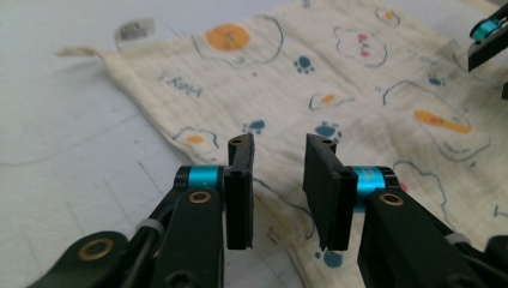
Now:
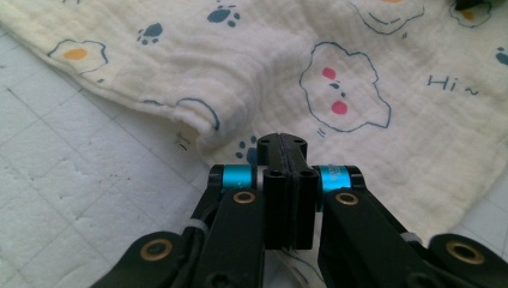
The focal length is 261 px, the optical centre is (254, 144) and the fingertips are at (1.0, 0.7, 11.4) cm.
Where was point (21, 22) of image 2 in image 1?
[156, 109]
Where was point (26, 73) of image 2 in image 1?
[154, 151]
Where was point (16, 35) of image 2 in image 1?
[151, 118]
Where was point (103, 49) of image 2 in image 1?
[214, 138]
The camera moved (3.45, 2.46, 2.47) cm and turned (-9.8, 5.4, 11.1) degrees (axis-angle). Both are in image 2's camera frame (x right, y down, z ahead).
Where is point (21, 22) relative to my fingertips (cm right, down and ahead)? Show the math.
Same point in image 1: (156, 109)
Lens distortion: small
Corrected for the turn = (156, 109) rotated by (9.8, -5.4, -11.1) degrees = (113, 84)
Shift in x = 113 − 21 = 92 px
Pixels from centre = 113 − 254 = -141 px
Depth = (focal length × move right − pixels from centre × move ahead) ÷ shift = (261 × 3.45 − (-141) × 2.47) ÷ 92 = (900.45 − (-348.27)) ÷ 92 = 1248.72 ÷ 92 = 13.6 cm
Right of the camera = (x − centre x) × depth ÷ focal length = (21 − 254) × 13.6 ÷ 261 = -12.1 cm
Down from the camera = (y − centre y) × depth ÷ focal length = (22 − 144) × 13.6 ÷ 261 = -6.4 cm
Offset = (right, down, depth) − fingertips = (-12.1, -6.4, 13.6) − (1.0, 0.7, 11.4) = (-13.1, -7.1, 2.2) cm
Between the fingers? no
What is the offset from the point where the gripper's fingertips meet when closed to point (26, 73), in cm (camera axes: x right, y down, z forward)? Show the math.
Same point in image 1: (154, 151)
Lens distortion: small
Corrected for the turn = (154, 151) rotated by (9.8, -5.4, -11.1) degrees = (123, 128)
Shift in x = 123 − 26 = 97 px
Pixels from centre = 123 − 254 = -131 px
Depth = (focal length × move right − pixels from centre × move ahead) ÷ shift = (261 × 3.45 − (-131) × 2.47) ÷ 97 = (900.45 − (-323.57)) ÷ 97 = 1224.02 ÷ 97 = 12.6 cm
Right of the camera = (x − centre x) × depth ÷ focal length = (26 − 254) × 12.6 ÷ 261 = -11.0 cm
Down from the camera = (y − centre y) × depth ÷ focal length = (73 − 144) × 12.6 ÷ 261 = -3.4 cm
Offset = (right, down, depth) − fingertips = (-11.0, -3.4, 12.6) − (1.0, 0.7, 11.4) = (-12.0, -4.1, 1.2) cm
Between the fingers? no
